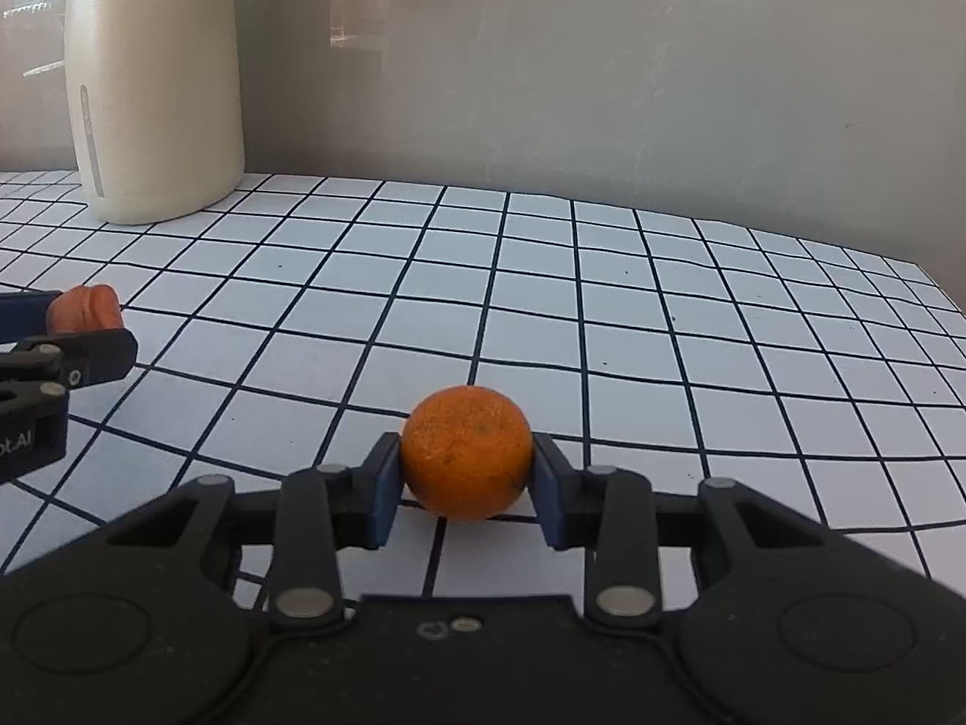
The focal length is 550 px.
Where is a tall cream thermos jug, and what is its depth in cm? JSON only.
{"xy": [153, 86], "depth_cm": 28.4}
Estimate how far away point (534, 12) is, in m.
0.35
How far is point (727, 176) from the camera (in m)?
0.39
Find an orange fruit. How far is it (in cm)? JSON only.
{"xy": [466, 442], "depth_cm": 12.6}
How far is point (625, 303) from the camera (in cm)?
28.2
